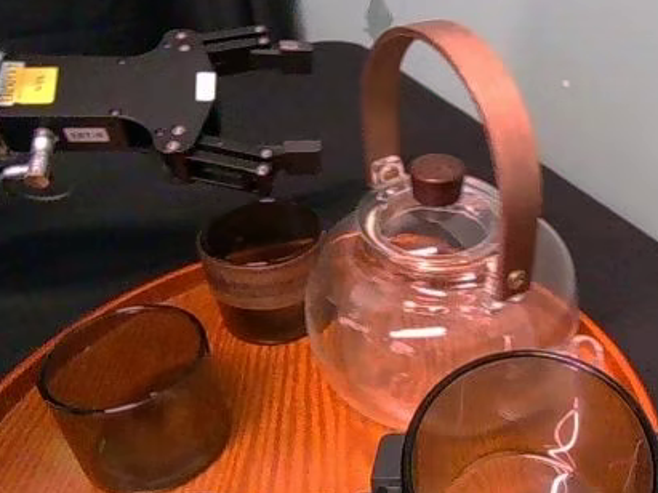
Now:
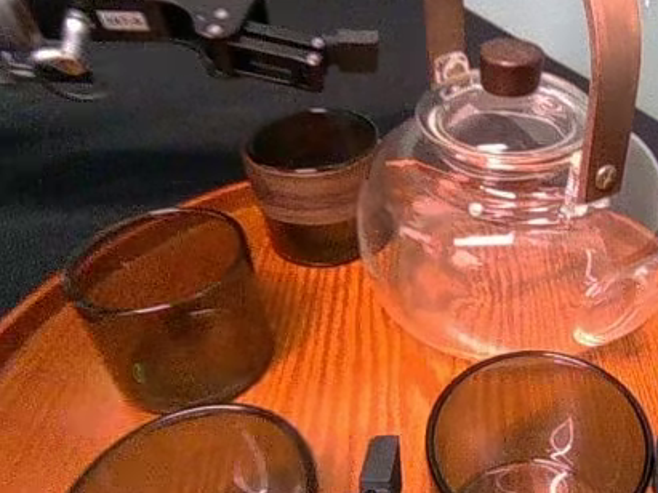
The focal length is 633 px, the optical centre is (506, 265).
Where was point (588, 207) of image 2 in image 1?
[504, 302]
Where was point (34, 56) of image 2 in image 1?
[3, 172]
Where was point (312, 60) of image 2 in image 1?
[262, 170]
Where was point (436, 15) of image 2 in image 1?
[373, 125]
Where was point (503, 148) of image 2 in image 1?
[432, 251]
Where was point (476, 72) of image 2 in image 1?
[408, 177]
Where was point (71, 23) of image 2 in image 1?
[38, 141]
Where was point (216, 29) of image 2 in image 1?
[175, 145]
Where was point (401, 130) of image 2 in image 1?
[342, 226]
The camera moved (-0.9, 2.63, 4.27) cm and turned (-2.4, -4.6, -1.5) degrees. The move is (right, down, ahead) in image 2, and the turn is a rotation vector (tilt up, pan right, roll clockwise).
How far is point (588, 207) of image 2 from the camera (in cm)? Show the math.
Match in image 1: (504, 302)
Lens distortion: small
With the camera's turn undone = (504, 302) rotated by (2.4, 4.6, 1.5) degrees = (554, 276)
Parallax in y = 276 - 207 = 69 px
Pixels from centre = 276 - 265 = 11 px
Depth = (focal length * move down - pixels from centre * move ahead) / parallax = (633 * 2.63 - 11 * 4.27) / 69 = (1664.79 - 46.97) / 69 = 1617.82 / 69 = 23.4 cm
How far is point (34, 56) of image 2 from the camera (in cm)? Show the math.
Match in image 1: (3, 172)
Lens distortion: small
With the camera's turn undone = (3, 172) rotated by (2.4, 4.6, 1.5) degrees = (81, 139)
Parallax in y = 139 - 56 = 83 px
Pixels from centre = 139 - 265 = -126 px
Depth = (focal length * move down - pixels from centre * move ahead) / parallax = (633 * 2.63 - (-126) * 4.27) / 83 = (1664.79 - (-538.02)) / 83 = 2202.81 / 83 = 26.5 cm
